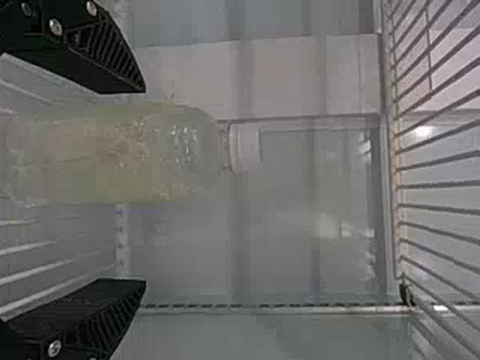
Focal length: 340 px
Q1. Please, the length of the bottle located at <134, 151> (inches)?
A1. about 4.8 inches

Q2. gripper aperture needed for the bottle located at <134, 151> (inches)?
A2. about 2.2 inches

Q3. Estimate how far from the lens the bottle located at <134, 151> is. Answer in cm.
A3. about 19.0 centimetres

